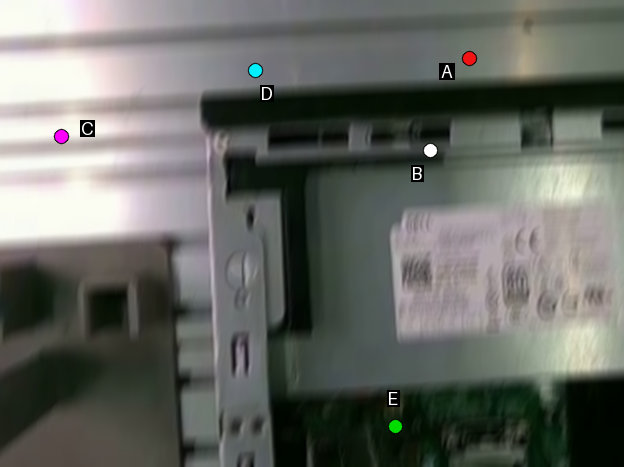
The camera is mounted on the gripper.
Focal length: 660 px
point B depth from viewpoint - 8.4 in
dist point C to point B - 9.7 in
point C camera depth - 14.8 in
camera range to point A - 15.1 in
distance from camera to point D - 14.9 in
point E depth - 14.3 in
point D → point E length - 8.6 in
